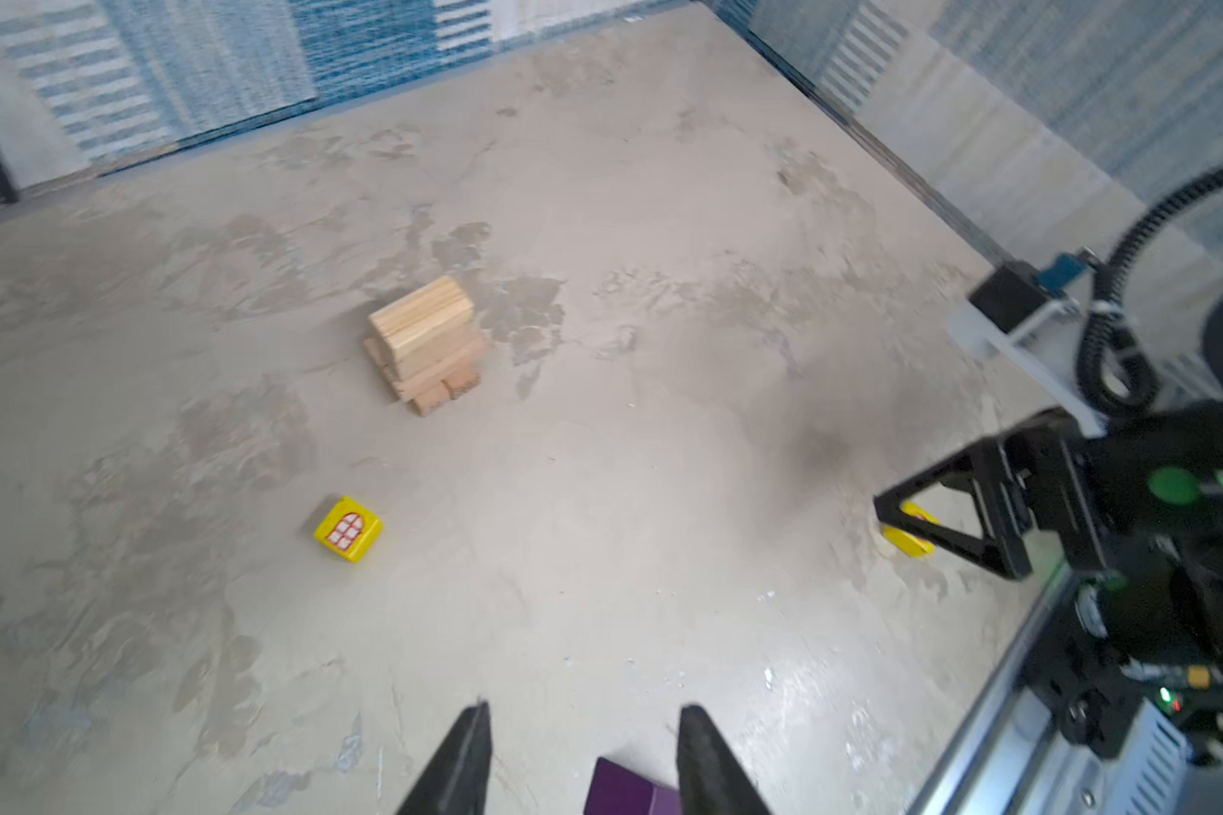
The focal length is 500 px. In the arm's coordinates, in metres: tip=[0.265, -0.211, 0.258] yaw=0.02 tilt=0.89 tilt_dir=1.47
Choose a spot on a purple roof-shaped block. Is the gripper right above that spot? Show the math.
Purple roof-shaped block: pixel (633, 805)
Spot straight below the gripper: (524, 649)
Gap right in the picture ~ 0.063 m
Gap up in the picture ~ -0.074 m
Picture right, in the arm's axes = (cos(yaw), sin(yaw)) = (cos(0.02), sin(0.02)) = (1.000, 0.020)
Picture up, in the arm's axes = (-sin(yaw), cos(yaw)) = (-0.020, 1.000)
Move = gap right * picture right + gap up * picture up = 0.063 * (1.000, 0.020) + (-0.074) * (-0.020, 1.000) = (0.064, -0.073) m
New position = tip + move = (0.265, -0.211) + (0.064, -0.073) = (0.329, -0.284) m
Length of the move = sqrt(0.064**2 + (-0.073)**2) = 0.097 m
Lined up (within 0.02 m)? 0.097 >= 0.02, so no
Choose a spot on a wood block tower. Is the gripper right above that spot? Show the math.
Wood block tower: pixel (425, 343)
Spot straight below the gripper: (524, 649)
Gap right in the picture ~ -0.076 m
Gap up in the picture ~ 0.175 m
Picture right, in the arm's axes = (cos(yaw), sin(yaw)) = (cos(0.02), sin(0.02)) = (1.000, 0.020)
Picture up, in the arm's axes = (-sin(yaw), cos(yaw)) = (-0.020, 1.000)
Move = gap right * picture right + gap up * picture up = -0.076 * (1.000, 0.020) + 0.175 * (-0.020, 1.000) = (-0.080, 0.173) m
New position = tip + move = (0.265, -0.211) + (-0.080, 0.173) = (0.185, -0.038) m
Length of the move = sqrt((-0.080)**2 + 0.173**2) = 0.191 m
Lined up (within 0.02 m)? 0.191 >= 0.02, so no
